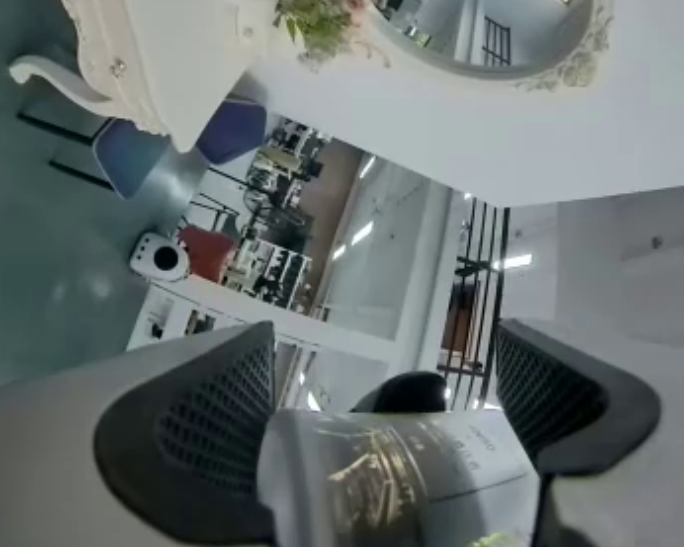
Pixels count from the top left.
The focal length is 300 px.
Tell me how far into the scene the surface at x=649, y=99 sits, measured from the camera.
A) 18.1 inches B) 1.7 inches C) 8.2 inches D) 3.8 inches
A)
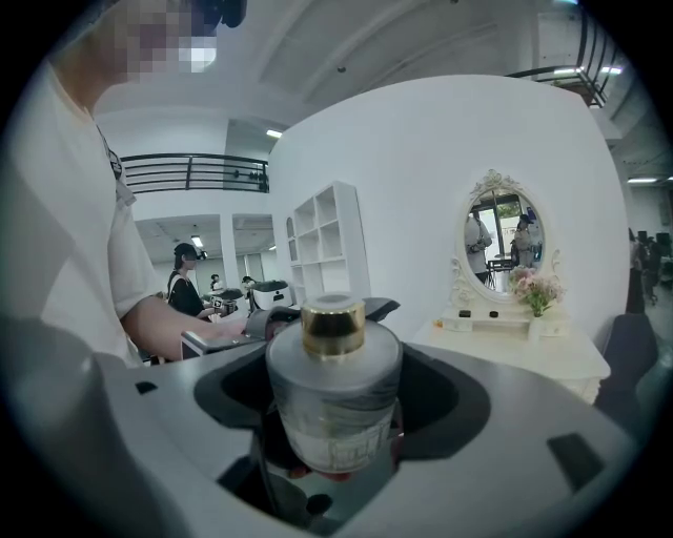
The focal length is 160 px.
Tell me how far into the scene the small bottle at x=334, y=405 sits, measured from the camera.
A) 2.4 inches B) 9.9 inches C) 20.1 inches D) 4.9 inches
A)
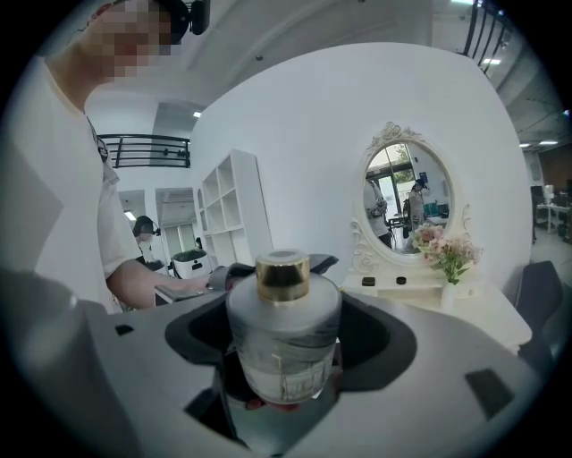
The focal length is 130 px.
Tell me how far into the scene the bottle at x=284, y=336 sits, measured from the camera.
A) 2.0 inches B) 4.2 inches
A)
